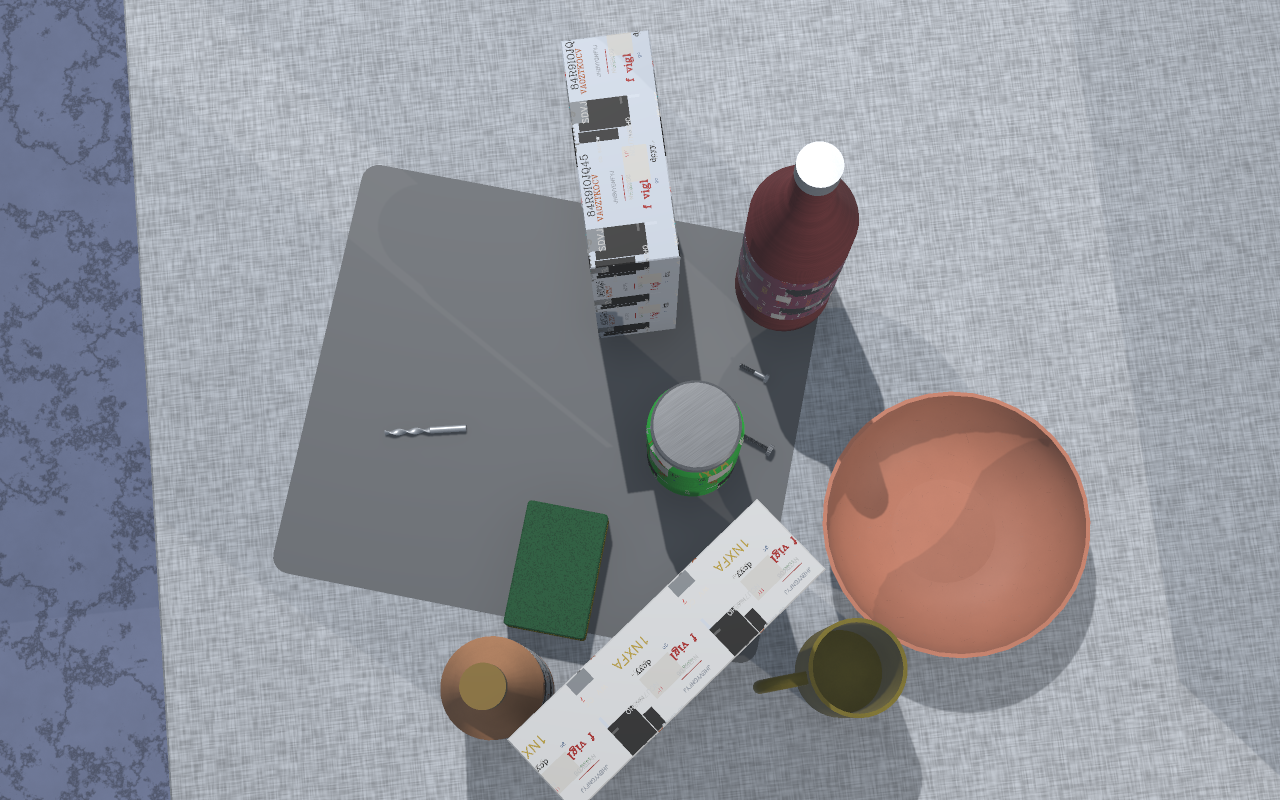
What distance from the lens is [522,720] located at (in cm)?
114.9

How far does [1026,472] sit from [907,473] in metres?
0.090

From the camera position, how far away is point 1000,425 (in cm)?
130.6

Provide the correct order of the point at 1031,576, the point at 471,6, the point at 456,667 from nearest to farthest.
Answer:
the point at 456,667 < the point at 1031,576 < the point at 471,6

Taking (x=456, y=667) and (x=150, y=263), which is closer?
(x=456, y=667)

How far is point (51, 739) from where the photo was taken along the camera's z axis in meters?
1.968

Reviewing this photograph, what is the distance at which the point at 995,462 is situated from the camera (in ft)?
4.338

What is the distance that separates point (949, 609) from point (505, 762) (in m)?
0.355

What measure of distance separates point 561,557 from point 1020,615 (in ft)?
1.134

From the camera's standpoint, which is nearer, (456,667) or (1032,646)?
(456,667)

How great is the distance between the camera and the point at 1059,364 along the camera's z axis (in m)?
1.349

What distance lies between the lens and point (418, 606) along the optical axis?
4.321 ft

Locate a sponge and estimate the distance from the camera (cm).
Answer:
(556,570), 129.2 cm

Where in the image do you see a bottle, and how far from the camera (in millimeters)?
[796, 240], 1145 millimeters

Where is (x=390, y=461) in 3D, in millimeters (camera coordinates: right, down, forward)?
(-194, 48, 1337)

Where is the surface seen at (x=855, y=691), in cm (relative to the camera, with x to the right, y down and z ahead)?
(16.3, 22.0, 130.0)

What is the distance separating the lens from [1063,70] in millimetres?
1392

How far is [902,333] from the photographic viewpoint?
4.441ft

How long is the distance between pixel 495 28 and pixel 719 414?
1.331ft
